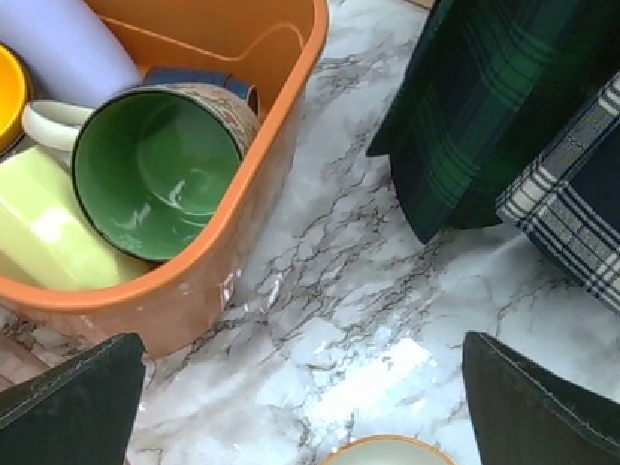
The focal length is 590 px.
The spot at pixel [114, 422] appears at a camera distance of 5.1 in.
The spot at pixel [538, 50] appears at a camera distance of 12.2 in.
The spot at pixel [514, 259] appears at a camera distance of 19.2 in.
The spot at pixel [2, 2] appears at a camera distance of 17.0 in.
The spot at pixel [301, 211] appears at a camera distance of 19.5 in.
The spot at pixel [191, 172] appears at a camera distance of 17.4 in.
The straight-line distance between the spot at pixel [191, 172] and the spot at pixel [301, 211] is 3.9 in.
